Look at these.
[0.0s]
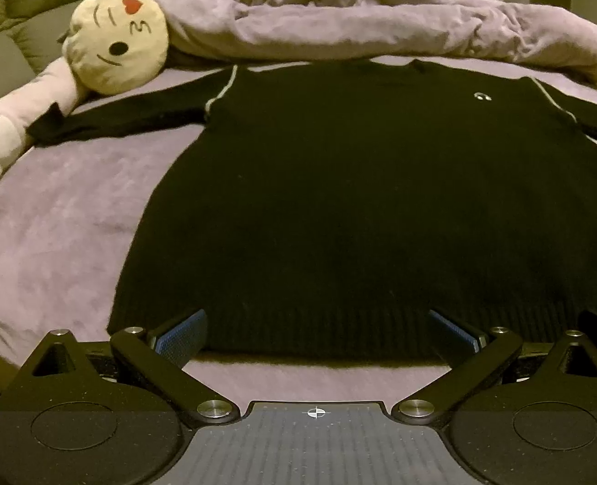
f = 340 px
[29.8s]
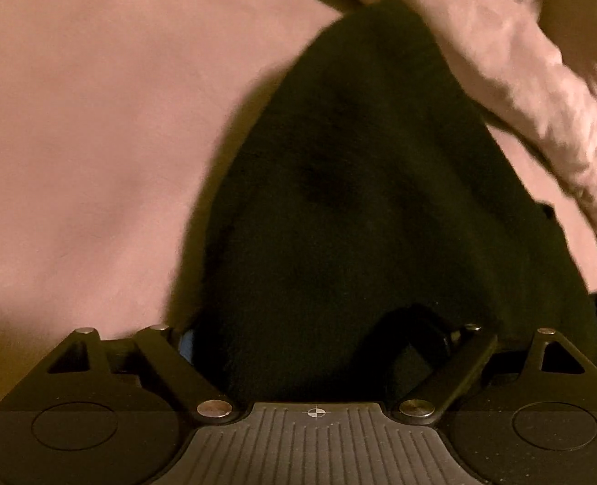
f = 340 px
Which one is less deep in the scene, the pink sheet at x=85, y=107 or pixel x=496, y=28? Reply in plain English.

The pink sheet at x=85, y=107 is the nearer one.

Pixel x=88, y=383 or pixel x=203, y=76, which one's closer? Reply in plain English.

Pretty sure it's pixel x=88, y=383.

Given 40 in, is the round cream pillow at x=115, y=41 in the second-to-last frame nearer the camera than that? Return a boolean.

True

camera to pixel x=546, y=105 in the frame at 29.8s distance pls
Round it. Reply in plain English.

Its depth is about 12 in.

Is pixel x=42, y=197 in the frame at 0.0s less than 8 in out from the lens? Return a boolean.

False

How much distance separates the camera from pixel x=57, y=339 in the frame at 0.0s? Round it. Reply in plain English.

Roughly 3 in.

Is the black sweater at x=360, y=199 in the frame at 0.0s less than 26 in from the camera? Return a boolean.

True

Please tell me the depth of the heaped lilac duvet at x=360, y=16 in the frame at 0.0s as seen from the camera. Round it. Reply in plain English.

26 in, roughly.

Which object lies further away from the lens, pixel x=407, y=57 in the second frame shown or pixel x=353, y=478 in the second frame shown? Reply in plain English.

Farther: pixel x=407, y=57 in the second frame shown

